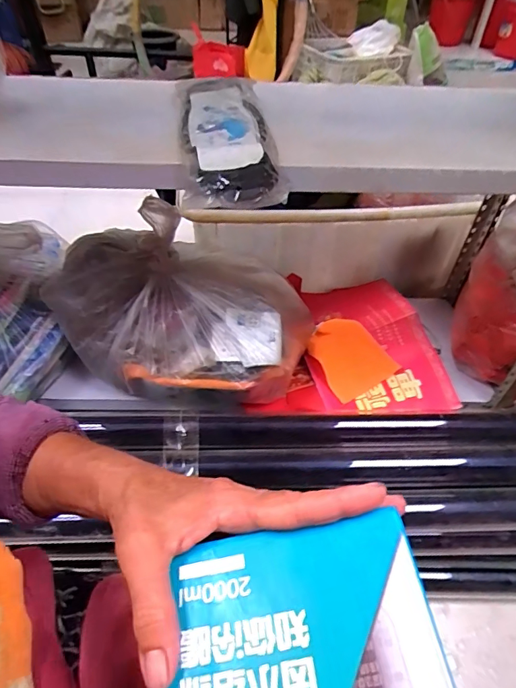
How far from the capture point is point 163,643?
0.200 metres

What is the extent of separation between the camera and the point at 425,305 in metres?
1.014

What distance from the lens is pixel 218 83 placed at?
0.615 m

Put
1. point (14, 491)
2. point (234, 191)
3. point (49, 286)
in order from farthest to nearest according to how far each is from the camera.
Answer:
point (49, 286)
point (234, 191)
point (14, 491)

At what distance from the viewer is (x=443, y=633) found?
687mm

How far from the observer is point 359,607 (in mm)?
203

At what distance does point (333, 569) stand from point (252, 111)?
1.807 feet

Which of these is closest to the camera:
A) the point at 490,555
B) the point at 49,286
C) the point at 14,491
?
the point at 14,491

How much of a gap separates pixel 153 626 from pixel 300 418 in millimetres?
473

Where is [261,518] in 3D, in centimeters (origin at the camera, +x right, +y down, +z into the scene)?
(0.2, 9.2, 22.8)

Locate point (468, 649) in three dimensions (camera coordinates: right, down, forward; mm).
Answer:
(327, 474, 672)

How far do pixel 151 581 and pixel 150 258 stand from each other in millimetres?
560

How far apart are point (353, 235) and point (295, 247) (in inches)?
4.69

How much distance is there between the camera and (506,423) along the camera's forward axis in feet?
2.239

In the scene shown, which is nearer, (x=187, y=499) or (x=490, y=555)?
(x=187, y=499)

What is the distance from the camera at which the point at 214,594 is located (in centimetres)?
22.0

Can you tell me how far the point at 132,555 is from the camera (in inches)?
8.60

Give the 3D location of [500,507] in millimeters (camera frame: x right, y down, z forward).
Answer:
(343, 232, 615)

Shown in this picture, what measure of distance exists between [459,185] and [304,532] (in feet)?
1.526

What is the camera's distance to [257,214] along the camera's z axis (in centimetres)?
81.9

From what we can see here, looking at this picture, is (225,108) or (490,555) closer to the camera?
(225,108)

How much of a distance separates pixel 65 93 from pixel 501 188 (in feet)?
2.184

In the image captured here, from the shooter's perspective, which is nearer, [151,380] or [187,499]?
[187,499]
